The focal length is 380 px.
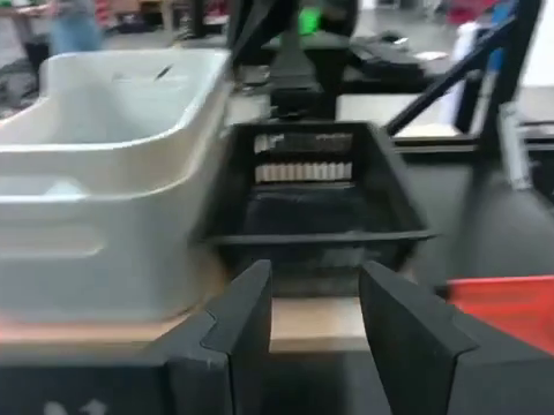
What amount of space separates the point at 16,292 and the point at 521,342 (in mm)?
204

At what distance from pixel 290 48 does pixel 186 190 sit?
0.518 meters

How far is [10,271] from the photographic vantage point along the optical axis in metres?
0.169

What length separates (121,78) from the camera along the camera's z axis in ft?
0.995

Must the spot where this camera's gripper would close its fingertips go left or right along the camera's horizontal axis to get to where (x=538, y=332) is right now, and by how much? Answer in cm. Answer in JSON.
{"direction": "right", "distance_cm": 23.8}

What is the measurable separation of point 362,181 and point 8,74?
4.143 m

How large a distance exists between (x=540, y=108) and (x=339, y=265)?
3741mm

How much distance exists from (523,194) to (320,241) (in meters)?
0.538

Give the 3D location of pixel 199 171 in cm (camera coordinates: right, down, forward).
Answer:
(-3.6, -1.7, 17.5)

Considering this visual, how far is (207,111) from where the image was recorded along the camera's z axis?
196 mm

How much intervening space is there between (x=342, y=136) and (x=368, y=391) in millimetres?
215

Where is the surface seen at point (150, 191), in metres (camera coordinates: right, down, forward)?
(-0.050, -0.006, 0.149)

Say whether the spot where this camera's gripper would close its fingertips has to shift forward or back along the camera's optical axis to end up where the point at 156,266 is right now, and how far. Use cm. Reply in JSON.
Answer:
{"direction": "forward", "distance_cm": 6.1}

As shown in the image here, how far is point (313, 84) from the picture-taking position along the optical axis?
62.4cm

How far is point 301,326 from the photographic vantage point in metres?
0.194

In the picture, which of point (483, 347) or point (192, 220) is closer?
point (483, 347)

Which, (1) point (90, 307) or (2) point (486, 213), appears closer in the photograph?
(1) point (90, 307)

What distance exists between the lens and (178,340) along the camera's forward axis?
6.1 centimetres

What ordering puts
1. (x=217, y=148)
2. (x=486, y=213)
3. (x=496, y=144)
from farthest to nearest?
(x=496, y=144) > (x=486, y=213) > (x=217, y=148)

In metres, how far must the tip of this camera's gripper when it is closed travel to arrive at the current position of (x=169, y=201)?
0.077

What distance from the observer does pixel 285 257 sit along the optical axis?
7.12 inches

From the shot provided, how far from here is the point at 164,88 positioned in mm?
305

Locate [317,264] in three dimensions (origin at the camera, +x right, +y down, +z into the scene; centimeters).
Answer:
(2.0, 2.8, 18.5)

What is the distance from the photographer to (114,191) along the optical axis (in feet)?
0.475

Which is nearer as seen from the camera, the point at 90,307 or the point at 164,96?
the point at 90,307

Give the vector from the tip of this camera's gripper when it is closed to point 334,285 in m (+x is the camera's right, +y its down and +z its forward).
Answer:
(0.018, 0.021, 0.088)

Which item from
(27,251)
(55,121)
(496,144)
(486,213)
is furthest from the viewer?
(496,144)
